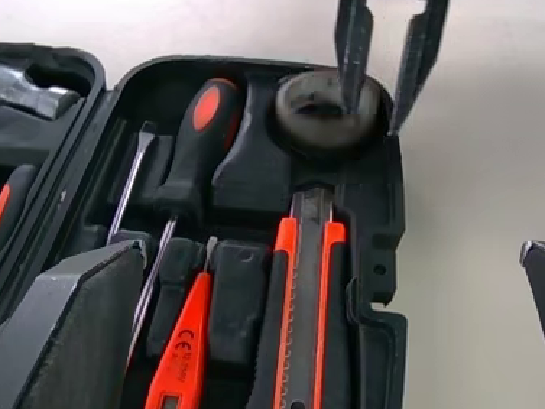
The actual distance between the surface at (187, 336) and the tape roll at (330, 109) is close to 12.6 cm.
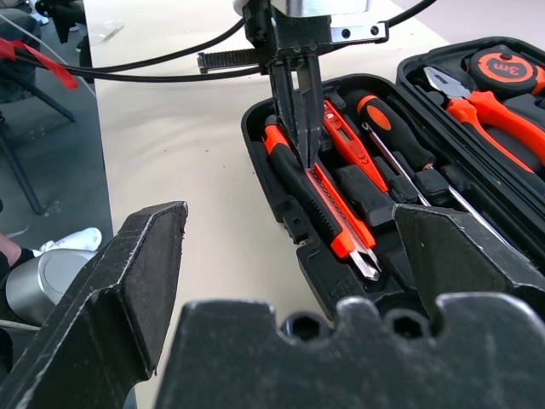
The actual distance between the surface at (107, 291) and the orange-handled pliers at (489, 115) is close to 30.1 cm.
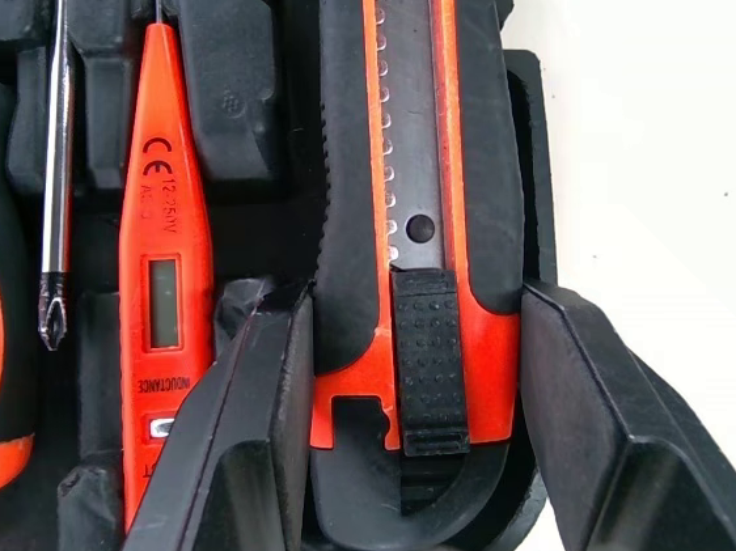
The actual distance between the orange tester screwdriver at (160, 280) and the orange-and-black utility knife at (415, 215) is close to 5.0 cm.
